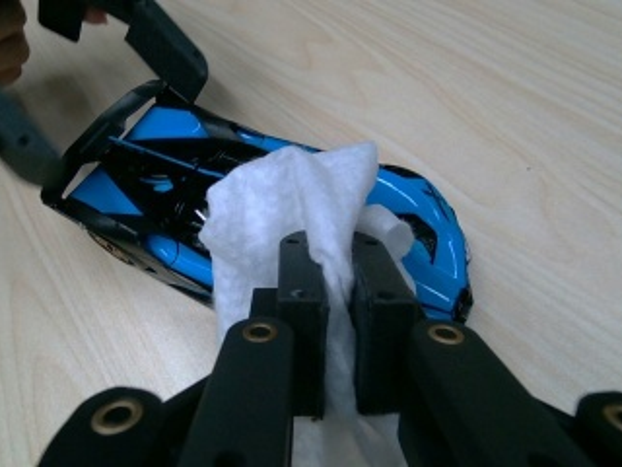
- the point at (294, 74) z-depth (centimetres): 21.2
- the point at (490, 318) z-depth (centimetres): 13.5
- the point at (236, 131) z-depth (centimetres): 15.9
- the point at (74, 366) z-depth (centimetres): 14.3
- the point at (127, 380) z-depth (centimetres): 13.8
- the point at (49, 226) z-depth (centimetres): 18.0
